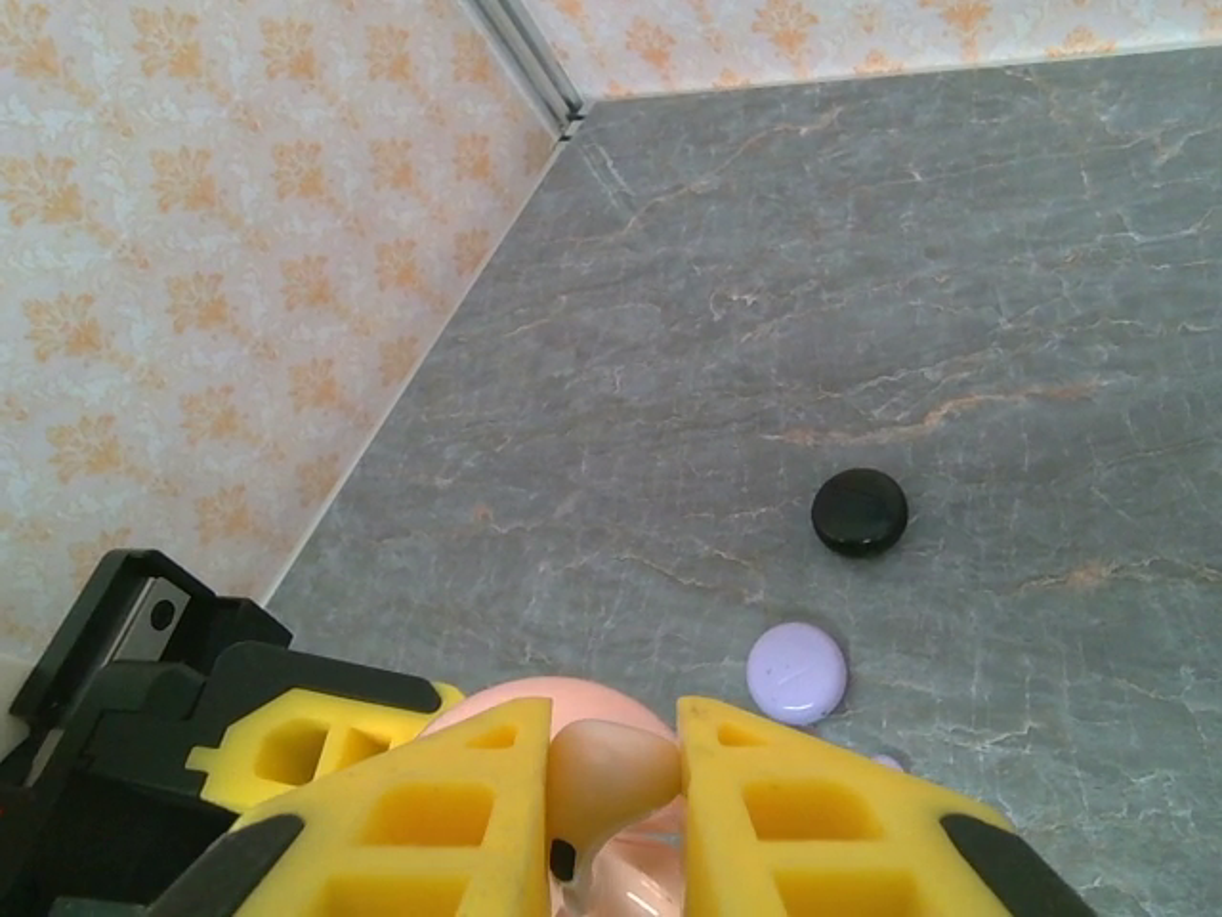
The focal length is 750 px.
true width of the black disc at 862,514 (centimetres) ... 5
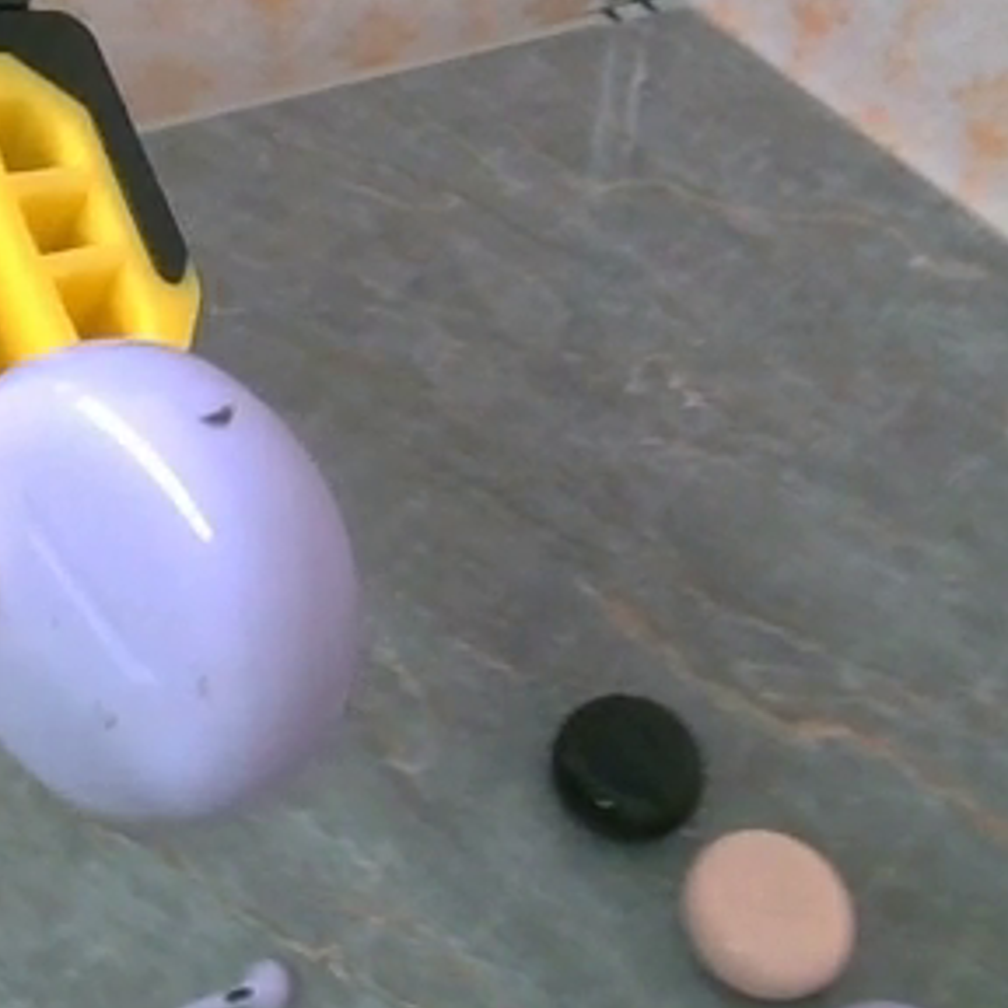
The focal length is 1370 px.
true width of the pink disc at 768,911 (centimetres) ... 5
